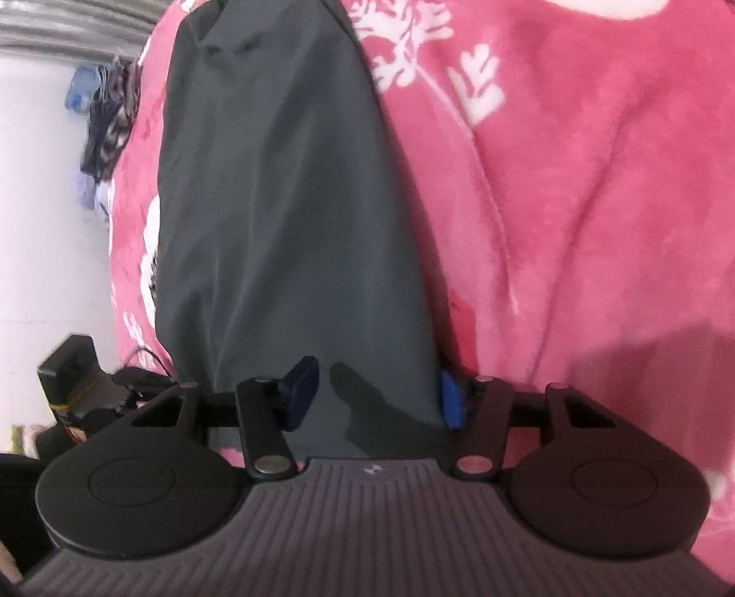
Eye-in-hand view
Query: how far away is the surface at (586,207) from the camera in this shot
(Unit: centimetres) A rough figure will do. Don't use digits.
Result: Eleven centimetres
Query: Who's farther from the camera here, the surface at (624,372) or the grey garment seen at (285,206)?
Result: The grey garment seen at (285,206)
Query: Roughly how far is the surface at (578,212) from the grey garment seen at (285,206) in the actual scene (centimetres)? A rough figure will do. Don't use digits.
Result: Fifteen centimetres
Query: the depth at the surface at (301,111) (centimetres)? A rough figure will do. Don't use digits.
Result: Eighteen centimetres
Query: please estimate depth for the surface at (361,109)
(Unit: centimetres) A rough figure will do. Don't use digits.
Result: Sixteen centimetres
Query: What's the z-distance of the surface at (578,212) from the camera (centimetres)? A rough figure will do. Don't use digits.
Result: Eleven centimetres
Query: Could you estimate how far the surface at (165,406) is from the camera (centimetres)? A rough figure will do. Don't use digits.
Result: Seven centimetres
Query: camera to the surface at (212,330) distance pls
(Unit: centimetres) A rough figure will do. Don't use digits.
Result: Twenty-four centimetres
